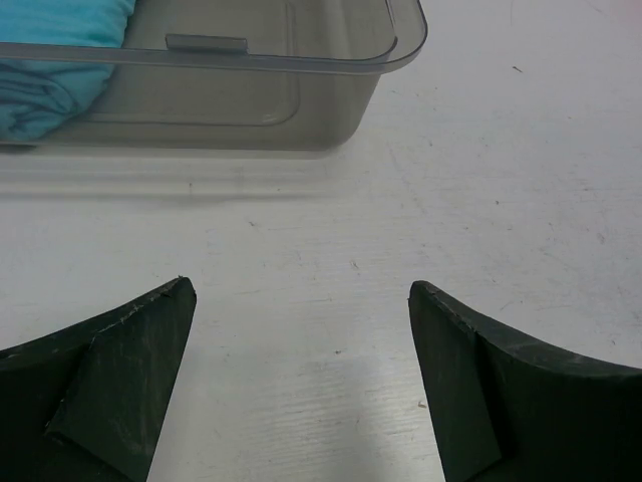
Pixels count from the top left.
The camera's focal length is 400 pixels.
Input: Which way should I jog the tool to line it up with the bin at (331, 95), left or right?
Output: right
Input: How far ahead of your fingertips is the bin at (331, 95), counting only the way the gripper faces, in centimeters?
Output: 16.7 centimeters
